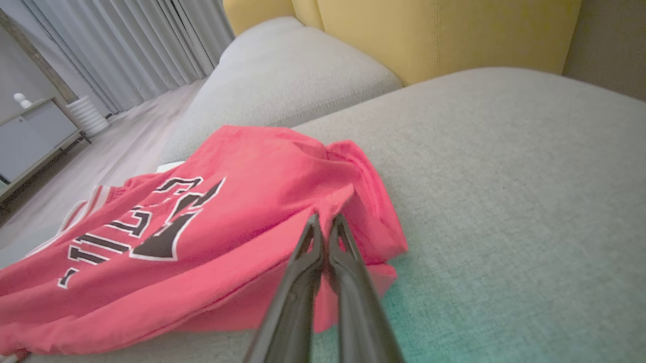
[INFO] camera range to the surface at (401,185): 192 millimetres
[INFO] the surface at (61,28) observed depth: 2532 millimetres
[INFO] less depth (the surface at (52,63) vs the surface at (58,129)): the surface at (58,129)
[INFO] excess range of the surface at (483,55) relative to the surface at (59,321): 275 millimetres
